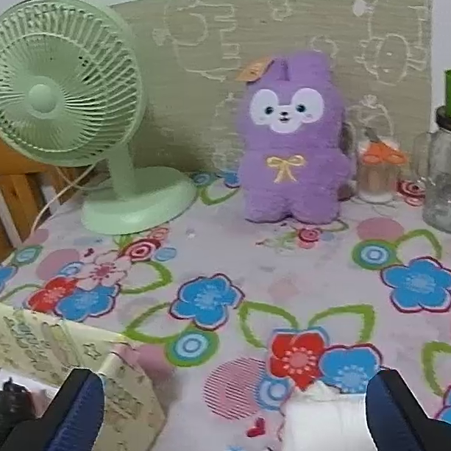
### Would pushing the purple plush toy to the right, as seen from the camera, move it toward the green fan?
no

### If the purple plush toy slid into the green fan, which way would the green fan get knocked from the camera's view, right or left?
left

